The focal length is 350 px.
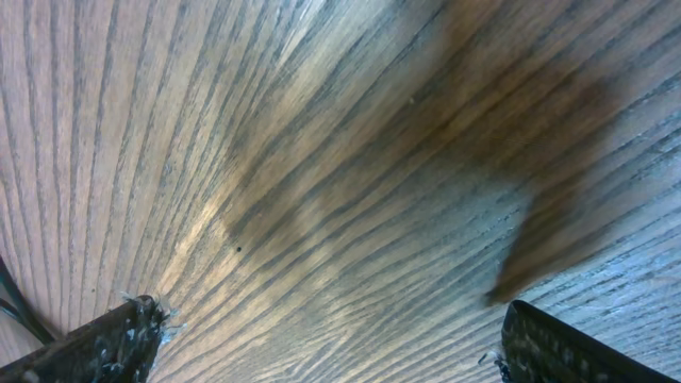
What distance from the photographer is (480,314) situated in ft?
0.349

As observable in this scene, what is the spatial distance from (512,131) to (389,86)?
29 mm

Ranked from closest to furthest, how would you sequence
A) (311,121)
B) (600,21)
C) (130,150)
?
(600,21) → (311,121) → (130,150)

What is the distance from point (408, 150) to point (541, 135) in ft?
0.096

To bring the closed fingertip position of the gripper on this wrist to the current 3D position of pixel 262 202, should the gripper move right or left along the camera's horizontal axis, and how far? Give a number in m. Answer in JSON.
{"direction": "left", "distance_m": 0.024}

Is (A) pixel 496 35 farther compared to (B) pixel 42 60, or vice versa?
(B) pixel 42 60

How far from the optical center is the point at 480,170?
0.273 feet

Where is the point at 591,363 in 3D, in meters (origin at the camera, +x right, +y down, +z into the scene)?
(0.048, 0.033, 0.064)

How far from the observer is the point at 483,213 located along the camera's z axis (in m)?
0.089

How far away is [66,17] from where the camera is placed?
0.325 feet

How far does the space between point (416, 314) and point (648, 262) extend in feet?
0.208

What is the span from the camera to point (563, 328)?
0.075m

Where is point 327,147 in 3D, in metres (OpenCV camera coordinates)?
(-0.003, -0.011, 0.093)

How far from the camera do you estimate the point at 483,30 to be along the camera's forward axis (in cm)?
6.8

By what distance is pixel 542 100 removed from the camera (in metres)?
0.071

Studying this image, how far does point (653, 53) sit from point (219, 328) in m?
0.176

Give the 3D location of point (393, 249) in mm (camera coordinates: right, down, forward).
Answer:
(17, 18, 104)

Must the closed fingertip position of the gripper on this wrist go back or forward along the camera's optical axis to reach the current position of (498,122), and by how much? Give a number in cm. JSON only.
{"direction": "back", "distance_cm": 1.9}

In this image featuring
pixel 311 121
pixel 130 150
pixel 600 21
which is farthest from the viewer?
pixel 130 150

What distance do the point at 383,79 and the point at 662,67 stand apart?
0.052 meters

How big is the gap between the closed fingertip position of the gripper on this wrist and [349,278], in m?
0.023

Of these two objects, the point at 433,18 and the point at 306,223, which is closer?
the point at 433,18

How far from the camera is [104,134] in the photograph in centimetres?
11.9

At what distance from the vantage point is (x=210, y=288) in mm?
148

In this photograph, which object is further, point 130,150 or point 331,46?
point 130,150

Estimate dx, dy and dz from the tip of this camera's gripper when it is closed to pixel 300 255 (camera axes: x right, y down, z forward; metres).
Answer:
(-0.013, -0.012, 0.024)

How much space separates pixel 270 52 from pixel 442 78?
42mm
